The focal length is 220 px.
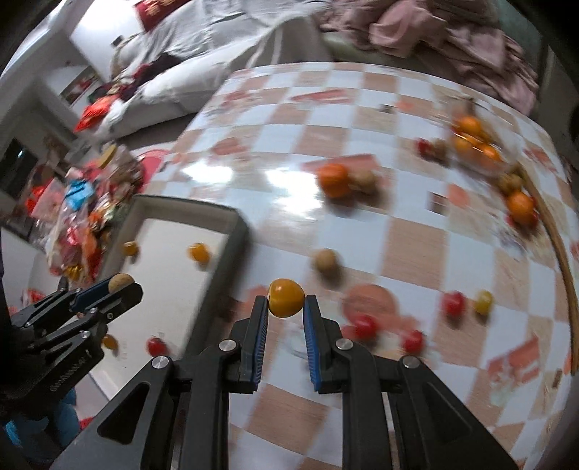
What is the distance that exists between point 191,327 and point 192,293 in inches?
2.27

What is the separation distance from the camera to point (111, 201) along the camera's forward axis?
62.8 cm

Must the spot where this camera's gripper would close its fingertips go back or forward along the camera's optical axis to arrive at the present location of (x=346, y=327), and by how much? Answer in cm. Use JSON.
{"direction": "forward", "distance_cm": 5.2}

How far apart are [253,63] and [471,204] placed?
1.040 m

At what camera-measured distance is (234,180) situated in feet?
0.925

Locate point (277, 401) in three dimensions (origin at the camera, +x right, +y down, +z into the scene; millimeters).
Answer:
(-6, 142, 169)

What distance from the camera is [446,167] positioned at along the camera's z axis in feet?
0.679

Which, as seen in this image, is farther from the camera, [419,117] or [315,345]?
[419,117]

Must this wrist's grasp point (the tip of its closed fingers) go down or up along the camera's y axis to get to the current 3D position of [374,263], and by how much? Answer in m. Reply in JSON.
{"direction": "up", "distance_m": 0.021}

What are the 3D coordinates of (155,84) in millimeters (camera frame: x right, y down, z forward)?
(-892, -1132, 1037)

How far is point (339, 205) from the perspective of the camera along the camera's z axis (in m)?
0.227

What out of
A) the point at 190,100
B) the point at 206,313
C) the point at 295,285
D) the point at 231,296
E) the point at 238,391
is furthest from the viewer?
the point at 190,100

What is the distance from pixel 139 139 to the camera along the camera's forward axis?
64.19 inches

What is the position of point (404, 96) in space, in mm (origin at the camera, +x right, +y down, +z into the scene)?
(201, -252, 268)

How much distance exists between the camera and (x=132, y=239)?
295 millimetres

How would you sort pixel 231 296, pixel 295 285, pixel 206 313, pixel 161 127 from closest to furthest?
pixel 295 285 → pixel 206 313 → pixel 231 296 → pixel 161 127

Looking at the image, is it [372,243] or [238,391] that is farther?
[372,243]

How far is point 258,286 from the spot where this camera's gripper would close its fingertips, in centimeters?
9.2

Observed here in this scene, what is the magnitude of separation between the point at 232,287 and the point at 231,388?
6.60 inches

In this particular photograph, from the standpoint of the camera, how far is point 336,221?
221mm

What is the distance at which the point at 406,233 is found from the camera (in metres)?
0.196

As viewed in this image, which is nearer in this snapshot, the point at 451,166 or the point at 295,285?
the point at 295,285

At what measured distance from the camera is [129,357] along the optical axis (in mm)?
216

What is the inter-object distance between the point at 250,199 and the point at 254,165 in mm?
55

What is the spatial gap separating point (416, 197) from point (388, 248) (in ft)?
0.231

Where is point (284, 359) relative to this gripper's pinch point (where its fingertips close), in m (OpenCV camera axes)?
(-0.001, 0.065, 0.055)

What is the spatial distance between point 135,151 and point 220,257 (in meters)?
2.065
